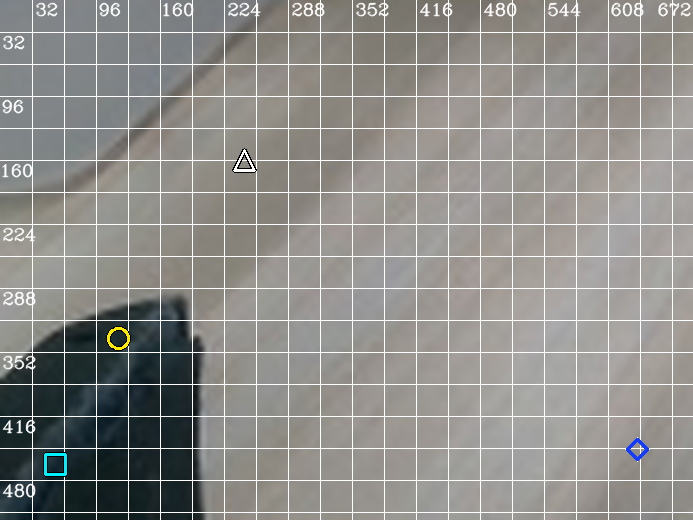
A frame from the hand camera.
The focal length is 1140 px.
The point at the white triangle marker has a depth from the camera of 0.192 m.
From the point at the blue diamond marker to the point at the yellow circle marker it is 0.101 m.
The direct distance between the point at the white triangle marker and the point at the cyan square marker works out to 0.124 m.
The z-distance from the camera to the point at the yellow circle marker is 0.086 m.
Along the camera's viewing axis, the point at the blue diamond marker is 0.164 m out.
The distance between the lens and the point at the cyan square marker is 0.072 m.
